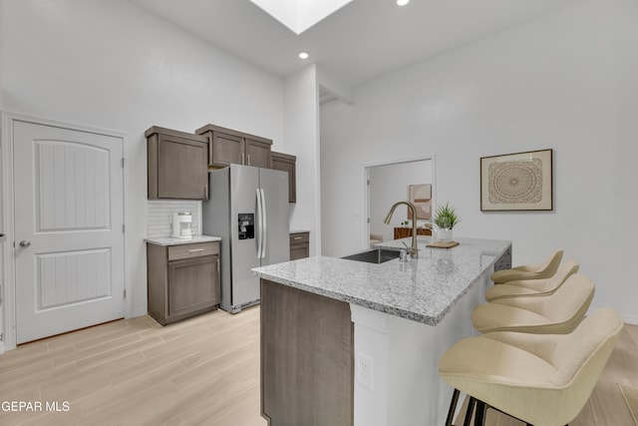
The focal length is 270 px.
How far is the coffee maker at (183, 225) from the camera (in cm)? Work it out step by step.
Edge pixels: (182, 211), (182, 238)
Actual size ≈ 33.2 cm
Apparent size = 238 − 211 = 27 px
Depth = focal length × actual size ÷ apparent size = 270 × 33.2 ÷ 27 = 332.0 cm
